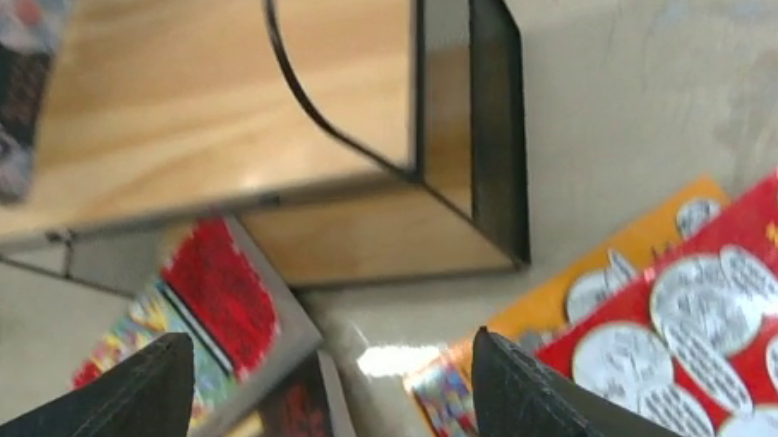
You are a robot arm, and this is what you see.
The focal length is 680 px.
After a quarter turn counterclockwise, is the red book at pixel x=736, y=343 above or below the orange book at pixel x=580, y=288? above
To get the red book at pixel x=736, y=343 sliding away from the orange book at pixel x=580, y=288, which side of it do I hit, right or left, camera view? left
Would you be wrong to say the wooden board at pixel x=172, y=112 is in neither the centre nor the right of the picture? no
